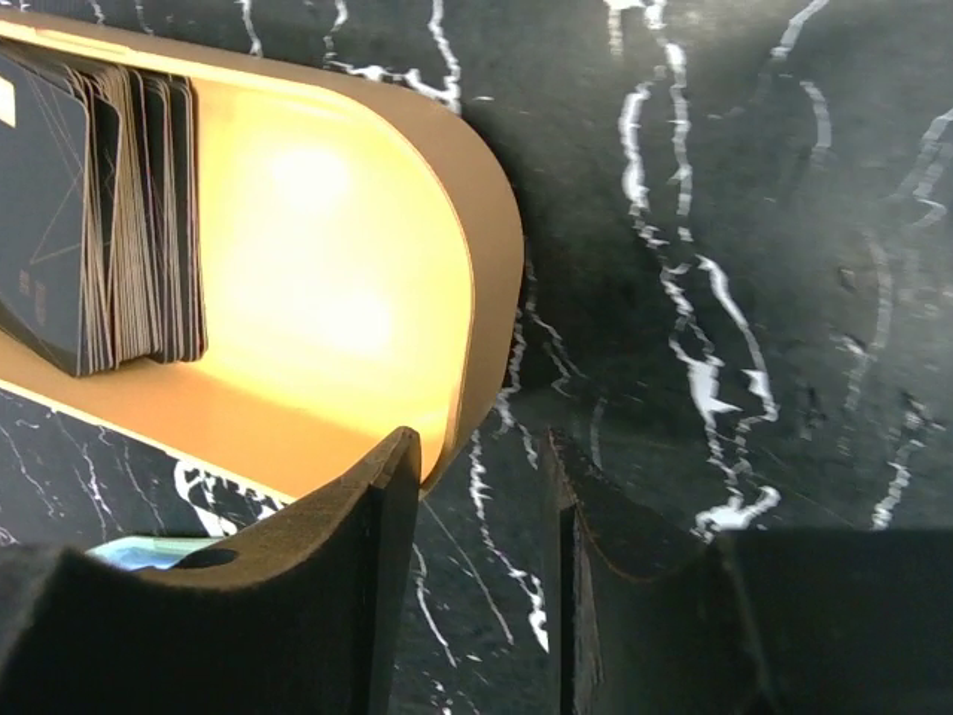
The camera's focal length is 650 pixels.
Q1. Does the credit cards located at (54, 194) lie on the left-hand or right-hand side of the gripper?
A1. left

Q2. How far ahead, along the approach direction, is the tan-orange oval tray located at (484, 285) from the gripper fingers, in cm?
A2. about 1.7cm

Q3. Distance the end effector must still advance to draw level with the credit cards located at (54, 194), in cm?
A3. about 5.4cm

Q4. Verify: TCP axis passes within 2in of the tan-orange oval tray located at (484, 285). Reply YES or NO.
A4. YES

